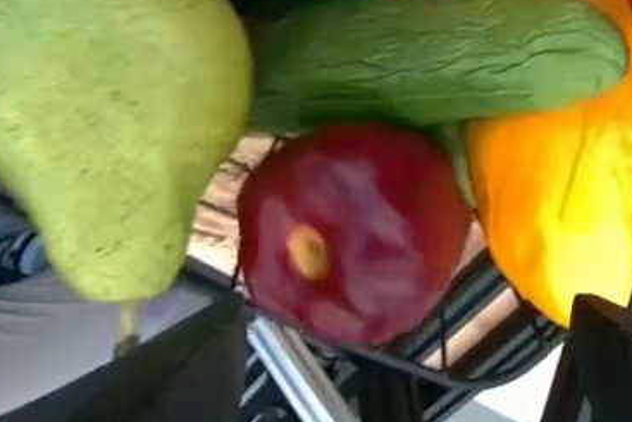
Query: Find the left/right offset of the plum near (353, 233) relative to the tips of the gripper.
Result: The arm's lateral step to align the jaws with the plum near (353, 233) is 1.4 cm to the left.
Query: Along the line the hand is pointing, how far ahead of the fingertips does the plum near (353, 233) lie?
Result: To be level with the plum near (353, 233), the gripper must still advance 4.4 cm.
